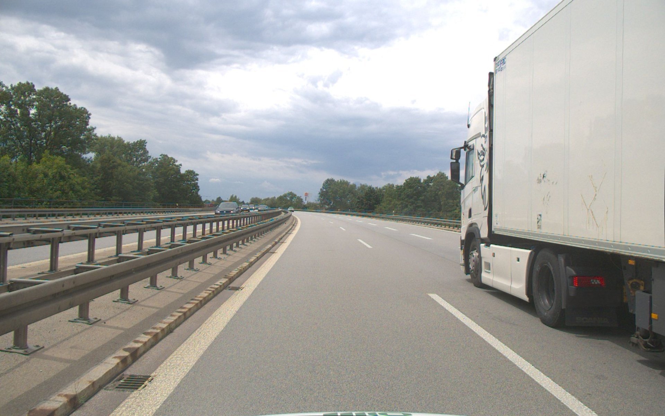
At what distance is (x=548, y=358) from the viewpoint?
584 centimetres

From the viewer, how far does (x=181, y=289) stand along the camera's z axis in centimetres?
921

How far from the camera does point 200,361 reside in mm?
5575

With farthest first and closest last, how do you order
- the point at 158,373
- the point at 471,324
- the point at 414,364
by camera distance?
1. the point at 471,324
2. the point at 414,364
3. the point at 158,373

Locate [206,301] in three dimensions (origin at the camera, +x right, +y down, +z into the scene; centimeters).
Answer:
(-206, 145, 876)

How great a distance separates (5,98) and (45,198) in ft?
93.0

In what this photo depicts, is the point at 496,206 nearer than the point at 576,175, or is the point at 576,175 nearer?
the point at 576,175

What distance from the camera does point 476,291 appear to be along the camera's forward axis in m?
10.4

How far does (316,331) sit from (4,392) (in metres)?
3.59

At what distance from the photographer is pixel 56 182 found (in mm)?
60710

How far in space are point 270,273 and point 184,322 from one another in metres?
5.97

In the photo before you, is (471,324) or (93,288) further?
(471,324)

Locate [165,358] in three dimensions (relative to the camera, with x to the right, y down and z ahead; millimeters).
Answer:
(-1761, 1494, 5691)

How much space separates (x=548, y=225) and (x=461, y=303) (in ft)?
6.98

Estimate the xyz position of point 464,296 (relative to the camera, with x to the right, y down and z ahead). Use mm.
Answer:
(2252, 1555, 9917)

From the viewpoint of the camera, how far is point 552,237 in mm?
7331

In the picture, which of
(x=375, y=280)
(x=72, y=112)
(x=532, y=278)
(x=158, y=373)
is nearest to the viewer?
(x=158, y=373)

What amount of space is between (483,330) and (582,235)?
5.40ft

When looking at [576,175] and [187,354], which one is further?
[576,175]

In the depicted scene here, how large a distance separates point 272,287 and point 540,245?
4956 mm

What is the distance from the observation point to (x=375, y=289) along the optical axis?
34.7 feet

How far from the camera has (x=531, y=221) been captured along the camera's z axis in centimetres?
814

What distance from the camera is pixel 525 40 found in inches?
332
